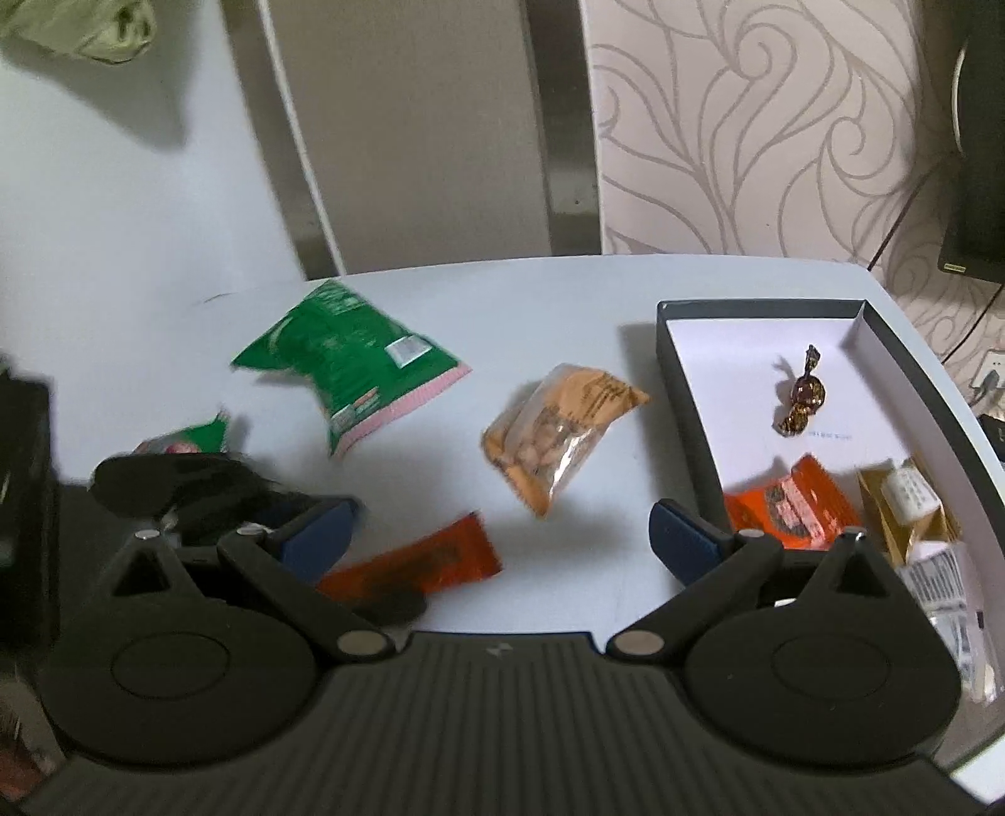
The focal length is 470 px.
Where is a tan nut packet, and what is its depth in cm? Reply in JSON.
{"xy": [559, 424], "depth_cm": 22.9}
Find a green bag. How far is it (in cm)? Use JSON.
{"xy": [352, 365], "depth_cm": 26.0}
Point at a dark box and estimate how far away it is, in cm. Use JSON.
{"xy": [685, 377], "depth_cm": 21.7}
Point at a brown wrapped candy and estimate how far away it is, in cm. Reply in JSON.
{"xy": [804, 393], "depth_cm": 23.4}
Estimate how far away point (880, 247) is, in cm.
39.6
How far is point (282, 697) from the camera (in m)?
0.041
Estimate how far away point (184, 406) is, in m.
0.337
